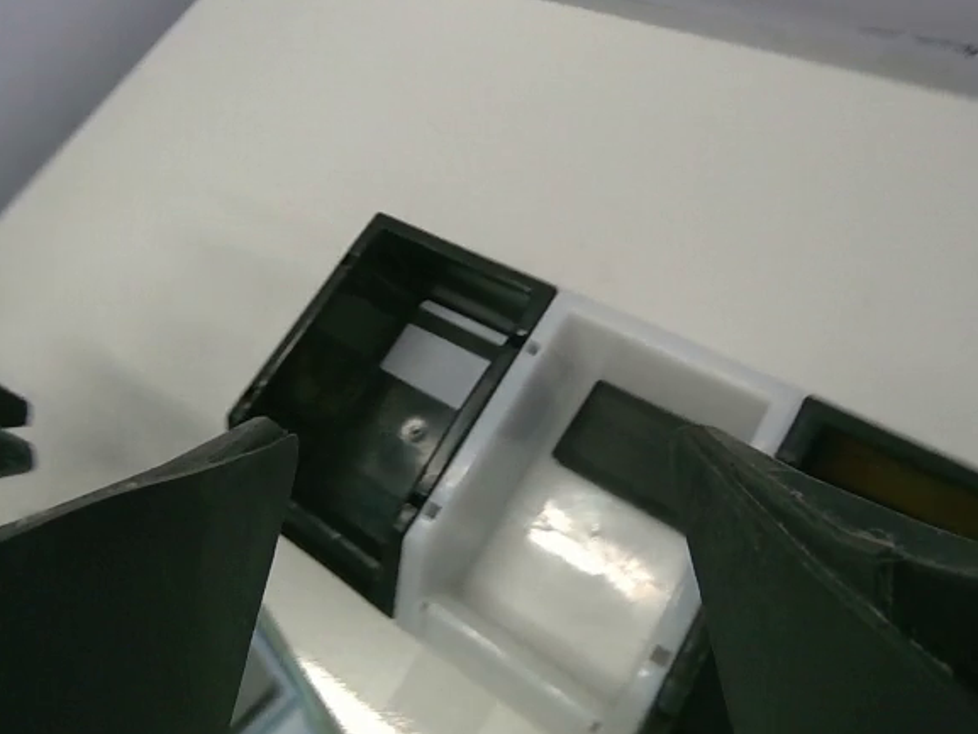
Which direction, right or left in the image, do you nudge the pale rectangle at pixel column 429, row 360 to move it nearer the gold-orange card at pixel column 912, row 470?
right
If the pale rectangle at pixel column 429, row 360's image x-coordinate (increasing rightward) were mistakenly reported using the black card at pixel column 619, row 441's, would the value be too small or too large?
too large
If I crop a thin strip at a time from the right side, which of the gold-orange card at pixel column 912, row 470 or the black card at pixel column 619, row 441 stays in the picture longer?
the black card
